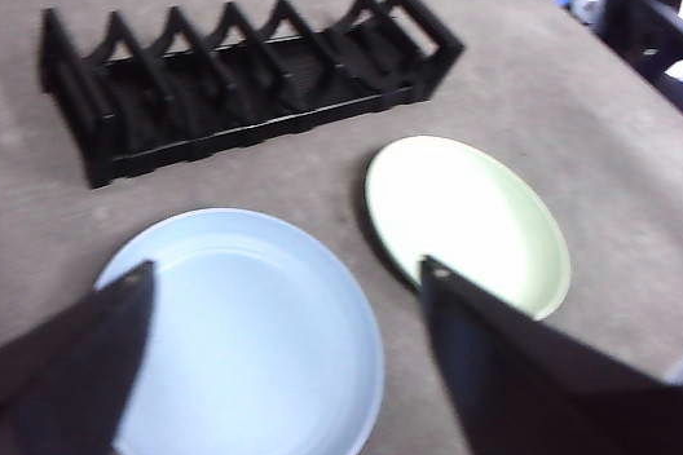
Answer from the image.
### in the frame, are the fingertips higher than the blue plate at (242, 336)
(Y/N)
Y

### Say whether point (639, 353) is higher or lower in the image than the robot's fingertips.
lower

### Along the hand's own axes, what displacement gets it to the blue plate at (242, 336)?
left: 31 millimetres; down: 187 millimetres; forward: 223 millimetres

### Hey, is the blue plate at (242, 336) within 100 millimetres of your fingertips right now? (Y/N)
N

